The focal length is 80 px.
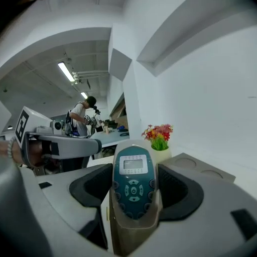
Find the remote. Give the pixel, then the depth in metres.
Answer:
(133,186), 0.084 metres

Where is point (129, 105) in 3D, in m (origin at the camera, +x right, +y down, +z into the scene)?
(0.006, -0.241, 0.778)

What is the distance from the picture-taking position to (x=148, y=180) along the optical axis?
8.7cm

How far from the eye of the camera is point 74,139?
0.301 ft

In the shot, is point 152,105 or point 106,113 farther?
point 106,113

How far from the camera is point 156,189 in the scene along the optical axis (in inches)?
3.29

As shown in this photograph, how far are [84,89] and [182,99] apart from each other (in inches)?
174.37

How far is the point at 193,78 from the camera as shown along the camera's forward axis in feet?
0.90

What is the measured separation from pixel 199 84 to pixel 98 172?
0.51m

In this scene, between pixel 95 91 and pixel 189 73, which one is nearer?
pixel 189 73

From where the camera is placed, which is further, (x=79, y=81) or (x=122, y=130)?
(x=79, y=81)

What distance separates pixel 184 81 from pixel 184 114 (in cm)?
19.9

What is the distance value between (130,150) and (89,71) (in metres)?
3.13

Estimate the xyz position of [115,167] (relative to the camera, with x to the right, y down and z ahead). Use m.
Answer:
(-0.019, 0.056, 0.103)

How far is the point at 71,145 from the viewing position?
3.46 inches

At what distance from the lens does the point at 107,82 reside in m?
3.28

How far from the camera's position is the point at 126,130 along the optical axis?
4.741ft

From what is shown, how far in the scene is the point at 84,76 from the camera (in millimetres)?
2259
